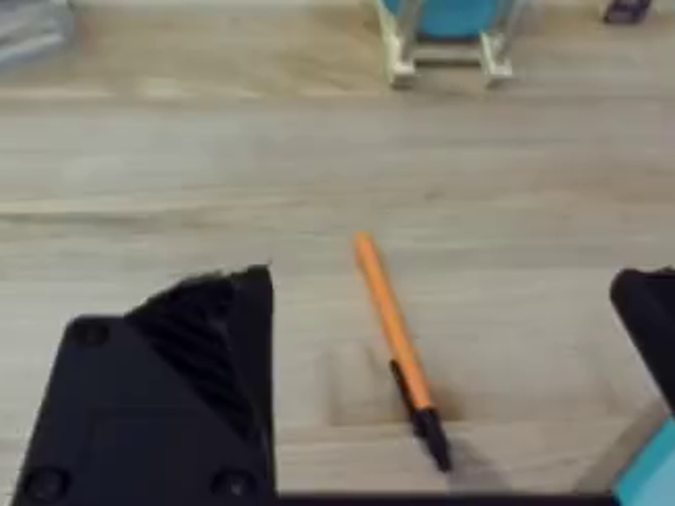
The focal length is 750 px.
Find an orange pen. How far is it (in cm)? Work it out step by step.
Position in the image: (399, 348)
Endpoints: (358, 235), (444, 471)
Span in pixels = √((444 − 358)² + (471 − 235)²) = 251 px
Real span ≈ 14.1 cm
Distance from the camera = focal length × real span / span in pixels = 750 × 14.1 / 251 = 42.1 cm
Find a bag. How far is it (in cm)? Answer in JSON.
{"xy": [663, 496], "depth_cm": 34.0}
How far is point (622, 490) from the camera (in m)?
0.362
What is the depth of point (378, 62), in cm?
53.5
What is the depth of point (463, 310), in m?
0.436
